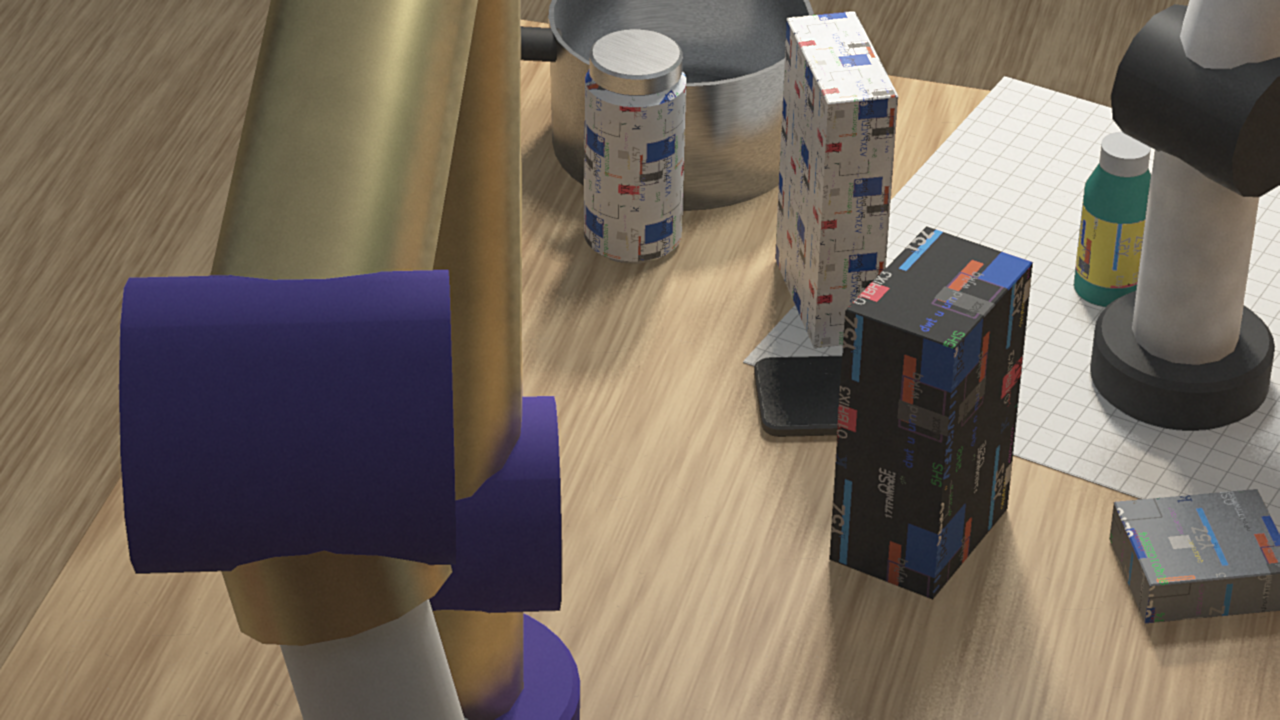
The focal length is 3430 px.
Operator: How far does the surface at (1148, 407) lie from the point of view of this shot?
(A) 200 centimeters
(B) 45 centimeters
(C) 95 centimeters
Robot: (A)
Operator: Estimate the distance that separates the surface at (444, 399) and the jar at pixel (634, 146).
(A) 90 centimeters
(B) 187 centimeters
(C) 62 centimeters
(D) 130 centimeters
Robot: (A)
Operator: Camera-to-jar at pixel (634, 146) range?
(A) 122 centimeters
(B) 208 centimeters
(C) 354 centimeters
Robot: (B)
